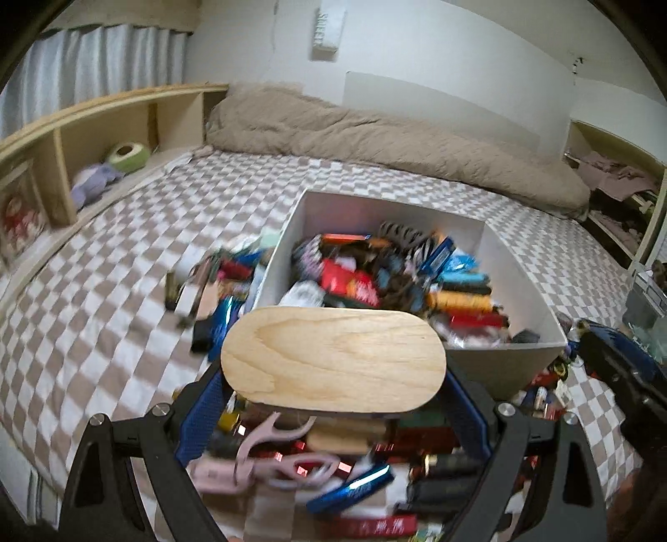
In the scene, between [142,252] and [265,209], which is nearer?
[142,252]

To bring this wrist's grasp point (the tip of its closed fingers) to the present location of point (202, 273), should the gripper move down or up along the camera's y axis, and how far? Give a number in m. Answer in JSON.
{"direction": "up", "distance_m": 0.050}

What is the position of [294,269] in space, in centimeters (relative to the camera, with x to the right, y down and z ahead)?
(-4.3, -1.9, 30.6)

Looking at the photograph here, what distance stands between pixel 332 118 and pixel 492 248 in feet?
2.86

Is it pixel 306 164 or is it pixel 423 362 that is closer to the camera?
pixel 423 362

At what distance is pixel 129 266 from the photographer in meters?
0.33

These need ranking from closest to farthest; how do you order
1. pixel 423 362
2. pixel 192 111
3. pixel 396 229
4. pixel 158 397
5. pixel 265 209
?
1. pixel 423 362
2. pixel 158 397
3. pixel 396 229
4. pixel 265 209
5. pixel 192 111

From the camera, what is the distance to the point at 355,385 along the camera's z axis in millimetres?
86

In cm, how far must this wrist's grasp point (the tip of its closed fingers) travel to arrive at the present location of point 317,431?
11.3

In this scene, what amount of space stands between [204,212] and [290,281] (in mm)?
335

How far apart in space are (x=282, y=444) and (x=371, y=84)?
1.36 metres

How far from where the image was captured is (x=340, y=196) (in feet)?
1.20

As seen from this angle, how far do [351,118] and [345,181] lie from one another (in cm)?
44.5

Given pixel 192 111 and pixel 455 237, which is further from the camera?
pixel 192 111

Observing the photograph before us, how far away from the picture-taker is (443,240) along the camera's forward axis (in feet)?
1.15

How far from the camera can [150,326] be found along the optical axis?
260 millimetres

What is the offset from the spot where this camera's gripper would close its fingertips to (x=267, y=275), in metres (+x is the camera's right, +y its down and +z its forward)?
(-0.054, -0.043, 0.082)

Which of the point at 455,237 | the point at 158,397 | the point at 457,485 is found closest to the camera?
the point at 457,485

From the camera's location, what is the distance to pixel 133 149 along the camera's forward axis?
0.57 meters

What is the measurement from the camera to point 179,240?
0.41 metres

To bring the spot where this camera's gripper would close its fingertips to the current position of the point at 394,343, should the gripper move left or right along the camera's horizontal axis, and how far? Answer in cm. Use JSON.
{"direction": "right", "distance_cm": 2.5}

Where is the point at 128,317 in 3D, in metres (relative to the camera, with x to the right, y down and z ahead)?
(-0.267, 0.042, 0.258)

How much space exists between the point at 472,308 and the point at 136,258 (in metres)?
0.51

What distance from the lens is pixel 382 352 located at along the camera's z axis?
3.68 inches

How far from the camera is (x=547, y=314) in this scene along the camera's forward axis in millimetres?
213

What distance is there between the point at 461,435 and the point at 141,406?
0.27m

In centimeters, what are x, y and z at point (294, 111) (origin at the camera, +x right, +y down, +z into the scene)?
(-14.6, -69.5, 84.7)
